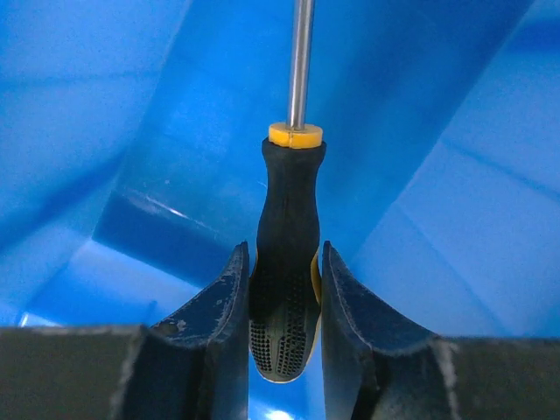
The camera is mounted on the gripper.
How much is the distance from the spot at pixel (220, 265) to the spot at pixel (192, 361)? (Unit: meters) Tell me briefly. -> Just about 0.147 m.
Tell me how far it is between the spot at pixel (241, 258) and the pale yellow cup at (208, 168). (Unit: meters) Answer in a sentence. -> I don't see any pale yellow cup in this image.
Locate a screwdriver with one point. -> (287, 263)
